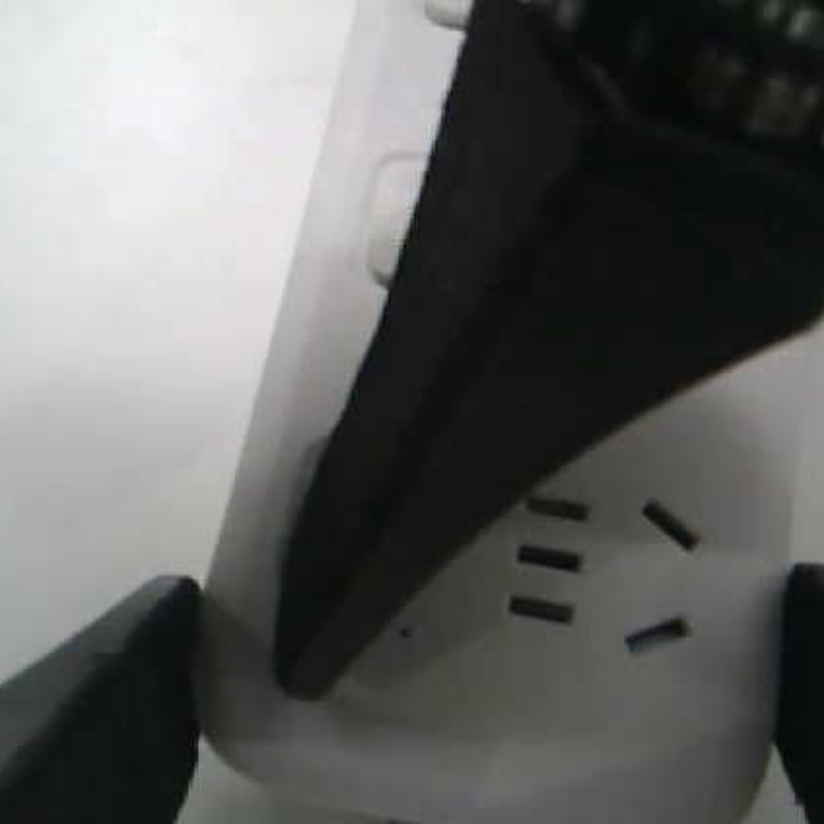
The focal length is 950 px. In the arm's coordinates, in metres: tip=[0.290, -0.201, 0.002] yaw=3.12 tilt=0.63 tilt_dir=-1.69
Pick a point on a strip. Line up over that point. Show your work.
Strip: pixel (504, 721)
Going straight down, the gripper lands at: (493, 677)
Error right in the image ≈ 0.000 m
Error up in the image ≈ -0.005 m
Image right, in the arm's axes = (cos(yaw), sin(yaw)) = (cos(3.12), sin(3.12)) = (-1.000, 0.022)
Image up, in the arm's axes = (-sin(yaw), cos(yaw)) = (-0.022, -1.000)
Move = error right · image right + error up · image up = 0.000 · (-1.000, 0.022) + (-0.005) · (-0.022, -1.000) = (0.000, 0.005) m
New position = tip + move = (0.290, -0.201) + (0.000, 0.005) = (0.290, -0.196) m
Distance to move = √(0.000² + 0.005²) = 0.005 m
Already lined up (within 0.02 m)? 0.005 < 0.02, so yes
